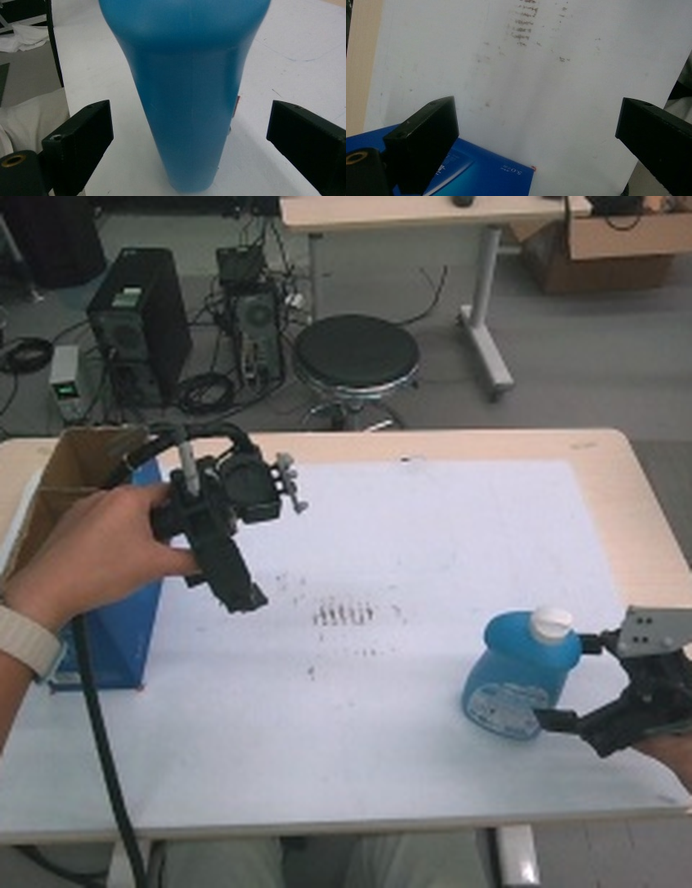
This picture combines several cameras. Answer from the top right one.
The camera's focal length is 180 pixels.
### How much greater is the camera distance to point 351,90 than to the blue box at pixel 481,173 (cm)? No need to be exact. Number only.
11

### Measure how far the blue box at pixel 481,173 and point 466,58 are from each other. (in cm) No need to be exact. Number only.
19

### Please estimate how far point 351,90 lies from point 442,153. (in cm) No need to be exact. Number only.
42

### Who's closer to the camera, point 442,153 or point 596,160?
point 442,153

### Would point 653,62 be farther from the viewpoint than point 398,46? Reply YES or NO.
NO

